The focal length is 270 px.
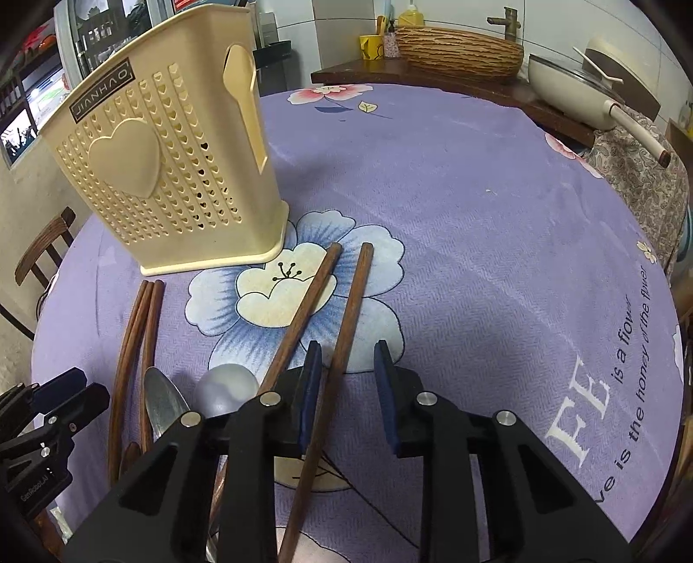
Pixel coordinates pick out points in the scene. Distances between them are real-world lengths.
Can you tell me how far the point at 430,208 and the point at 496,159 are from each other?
12.1 cm

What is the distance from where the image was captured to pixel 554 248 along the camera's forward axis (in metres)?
0.15

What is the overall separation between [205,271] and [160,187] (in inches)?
2.90

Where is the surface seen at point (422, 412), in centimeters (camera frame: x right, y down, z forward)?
(2.2, 3.8, 6.8)

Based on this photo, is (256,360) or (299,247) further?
(299,247)

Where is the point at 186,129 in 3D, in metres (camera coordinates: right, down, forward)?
(-0.072, -0.068, 0.091)

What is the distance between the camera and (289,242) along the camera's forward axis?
0.590 feet

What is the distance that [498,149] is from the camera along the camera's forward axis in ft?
0.77

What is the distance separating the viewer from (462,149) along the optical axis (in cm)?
23.6

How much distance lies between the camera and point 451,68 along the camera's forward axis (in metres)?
0.47

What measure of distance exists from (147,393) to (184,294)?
7.9 centimetres

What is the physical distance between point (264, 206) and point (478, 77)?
68.6 centimetres

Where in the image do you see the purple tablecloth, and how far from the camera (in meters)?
(477, 224), 0.170 meters

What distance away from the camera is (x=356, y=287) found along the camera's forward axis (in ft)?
0.49

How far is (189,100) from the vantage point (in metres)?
0.08

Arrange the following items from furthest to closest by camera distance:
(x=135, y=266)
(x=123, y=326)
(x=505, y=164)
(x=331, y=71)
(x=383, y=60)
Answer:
(x=383, y=60) > (x=331, y=71) > (x=505, y=164) > (x=135, y=266) > (x=123, y=326)

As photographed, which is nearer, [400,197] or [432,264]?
[432,264]

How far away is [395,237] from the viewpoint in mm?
171
